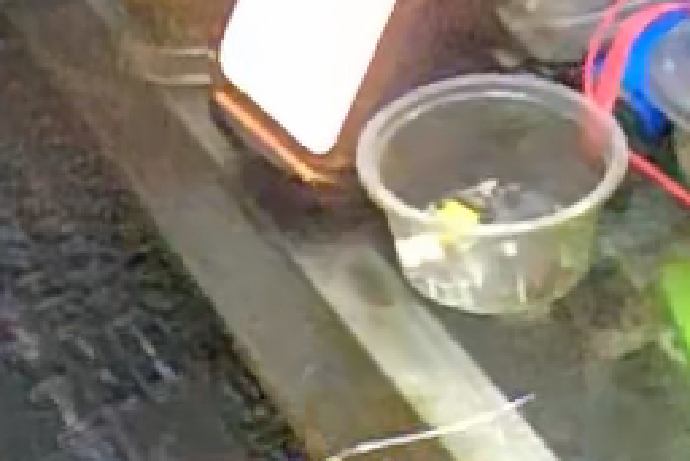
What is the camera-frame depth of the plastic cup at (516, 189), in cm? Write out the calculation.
Opposite edges: (355, 170), (628, 170)
True span parallel to the image plane ≈ 8.2 cm
Apparent span = 628 − 355 = 273 px
Focal length ≈ 1570 px
Distance = focal length × true span / apparent span = 1570 × 8.2 / 273 = 47.2 cm
